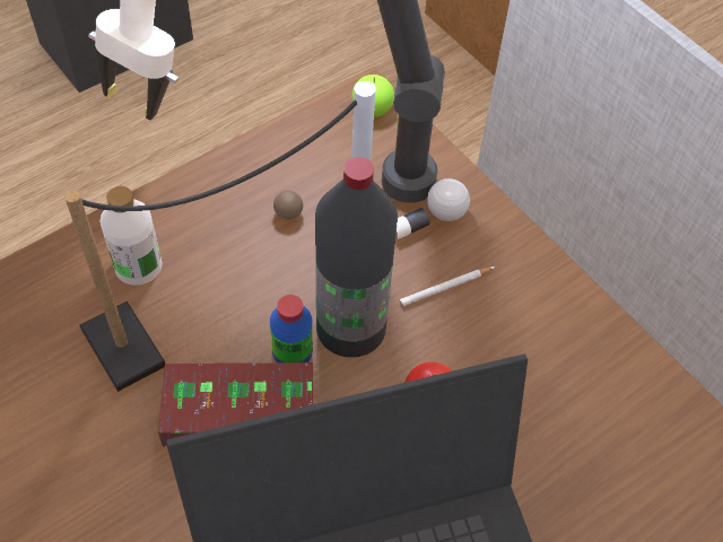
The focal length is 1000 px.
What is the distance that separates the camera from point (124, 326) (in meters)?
1.224

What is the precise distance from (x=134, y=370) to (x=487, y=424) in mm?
432

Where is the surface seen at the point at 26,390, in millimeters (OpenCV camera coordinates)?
(-398, 142, 1189)

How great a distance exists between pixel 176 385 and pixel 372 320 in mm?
239

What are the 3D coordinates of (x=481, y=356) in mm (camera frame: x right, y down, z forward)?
(149, 106, 1235)

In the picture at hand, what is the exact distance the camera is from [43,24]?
2639mm

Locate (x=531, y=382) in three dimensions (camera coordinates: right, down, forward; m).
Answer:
(0.208, 0.136, 1.217)

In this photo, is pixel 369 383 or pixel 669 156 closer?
pixel 369 383

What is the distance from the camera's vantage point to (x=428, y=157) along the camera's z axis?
1365 mm

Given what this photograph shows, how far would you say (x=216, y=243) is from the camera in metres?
1.316

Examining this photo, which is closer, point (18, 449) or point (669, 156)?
point (18, 449)

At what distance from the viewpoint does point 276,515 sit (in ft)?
3.409

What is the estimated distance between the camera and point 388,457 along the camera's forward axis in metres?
1.025

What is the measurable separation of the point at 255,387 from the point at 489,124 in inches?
35.58

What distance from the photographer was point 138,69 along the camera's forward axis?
48.72 inches

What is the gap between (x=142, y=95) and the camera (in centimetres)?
270.6

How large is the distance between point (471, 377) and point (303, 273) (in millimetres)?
382

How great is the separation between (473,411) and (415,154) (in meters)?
0.414

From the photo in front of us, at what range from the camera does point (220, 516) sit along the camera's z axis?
1.013 metres

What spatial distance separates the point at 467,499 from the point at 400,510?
78 mm
